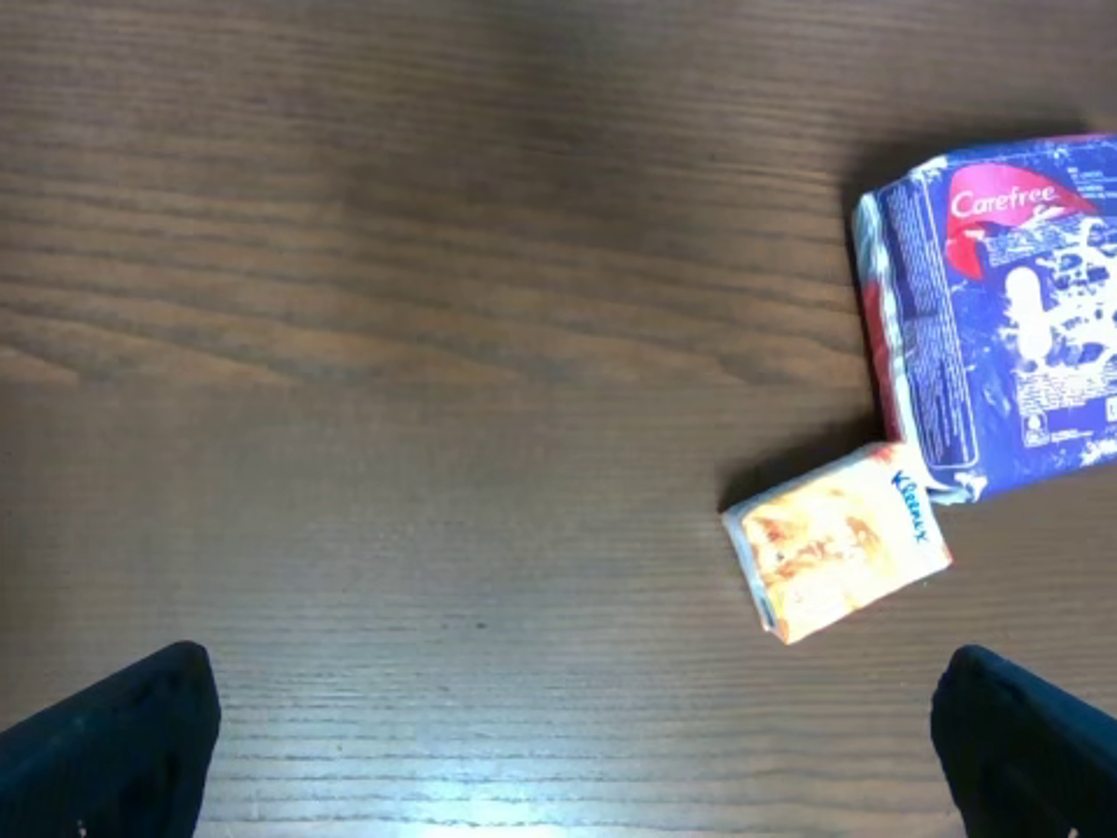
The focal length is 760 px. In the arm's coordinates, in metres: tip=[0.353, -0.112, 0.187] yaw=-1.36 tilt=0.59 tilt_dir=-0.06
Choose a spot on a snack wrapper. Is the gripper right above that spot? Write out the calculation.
Snack wrapper: pixel (836, 538)
Spot straight below the gripper: (475, 567)
Error right in the picture ≈ 0.133 m
Error up in the picture ≈ 0.014 m
Picture right, in the arm's axes = (cos(yaw), sin(yaw)) = (cos(-1.36), sin(-1.36)) = (0.209, -0.978)
Picture up, in the arm's axes = (-sin(yaw), cos(yaw)) = (0.978, 0.209)
Move = error right × picture right + error up × picture up = 0.133 × (0.209, -0.978) + 0.014 × (0.978, 0.209) = (0.041, -0.127) m
Target = tip + move = (0.353, -0.112) + (0.041, -0.127) = (0.394, -0.239) m
Distance to move = √(0.041² + (-0.127)²) = 0.133 m
Lined up (within 0.02 m)? 0.133 ≥ 0.02, so no
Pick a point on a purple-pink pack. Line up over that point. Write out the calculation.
Purple-pink pack: pixel (1039, 278)
Spot straight below the gripper: (475, 567)
Error right in the picture ≈ 0.195 m
Error up in the picture ≈ 0.108 m
Picture right, in the arm's axes = (cos(yaw), sin(yaw)) = (cos(-1.36), sin(-1.36)) = (0.209, -0.978)
Picture up, in the arm's axes = (-sin(yaw), cos(yaw)) = (0.978, 0.209)
Move = error right × picture right + error up × picture up = 0.195 × (0.209, -0.978) + 0.108 × (0.978, 0.209) = (0.146, -0.168) m
Target = tip + move = (0.353, -0.112) + (0.146, -0.168) = (0.499, -0.280) m
Distance to move = √(0.146² + (-0.168)²) = 0.223 m
Lined up to begin with (within 0.02 m)? 0.223 ≥ 0.02, so no
